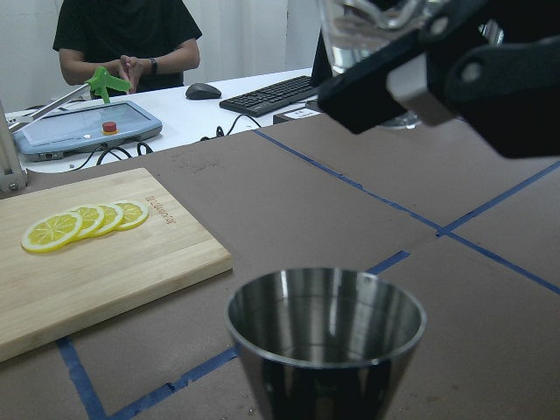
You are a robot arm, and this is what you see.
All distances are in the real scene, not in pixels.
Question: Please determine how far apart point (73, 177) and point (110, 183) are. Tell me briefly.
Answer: Estimated: 0.075 m.

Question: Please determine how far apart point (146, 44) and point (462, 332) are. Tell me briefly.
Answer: Estimated: 1.581 m.

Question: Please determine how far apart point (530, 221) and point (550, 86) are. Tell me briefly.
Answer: Estimated: 0.509 m.

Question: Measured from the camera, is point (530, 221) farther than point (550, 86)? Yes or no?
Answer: yes

